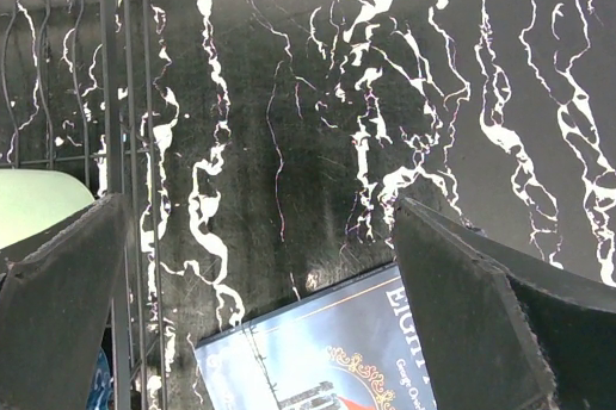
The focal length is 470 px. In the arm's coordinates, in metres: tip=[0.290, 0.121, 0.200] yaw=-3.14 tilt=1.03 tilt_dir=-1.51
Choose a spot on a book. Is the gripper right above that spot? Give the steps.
Book: pixel (332, 361)
Going straight down, the gripper lands at: (282, 217)
Gap right in the image: about 0.033 m
Gap up in the image: about -0.095 m
Image right, in the arm's axes = (cos(yaw), sin(yaw)) = (cos(-3.14), sin(-3.14)) = (-1.000, -0.002)
Image up, in the arm's axes = (-sin(yaw), cos(yaw)) = (0.002, -1.000)
Move = gap right * image right + gap up * image up = 0.033 * (-1.000, -0.002) + (-0.095) * (0.002, -1.000) = (-0.033, 0.095) m
Target = tip + move = (0.290, 0.121) + (-0.033, 0.095) = (0.257, 0.216) m
Distance to move = sqrt((-0.033)^2 + 0.095^2) = 0.101 m
Lined up (within 0.02 m)? 0.101 >= 0.02, so no
